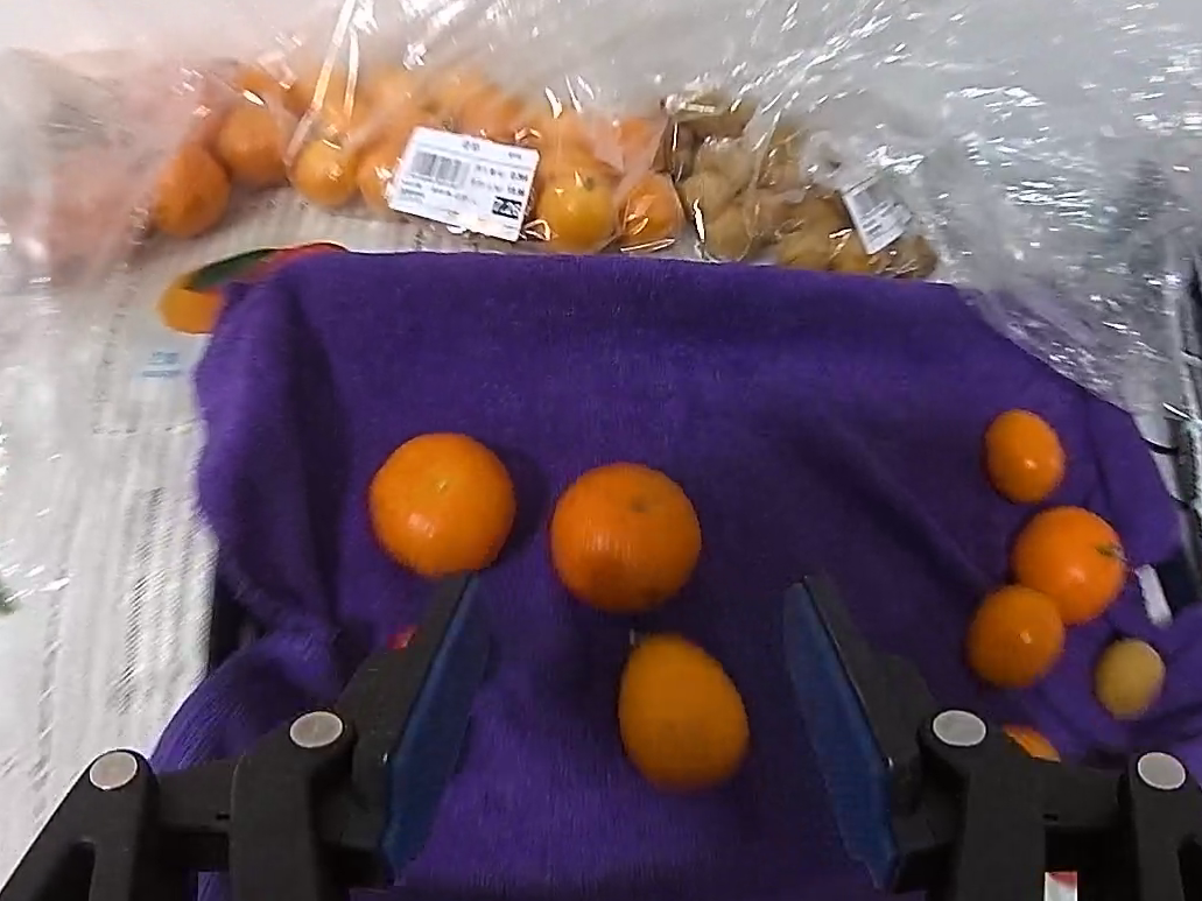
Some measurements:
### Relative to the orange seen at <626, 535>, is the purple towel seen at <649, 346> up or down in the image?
Up

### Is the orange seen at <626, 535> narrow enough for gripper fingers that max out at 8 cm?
Yes

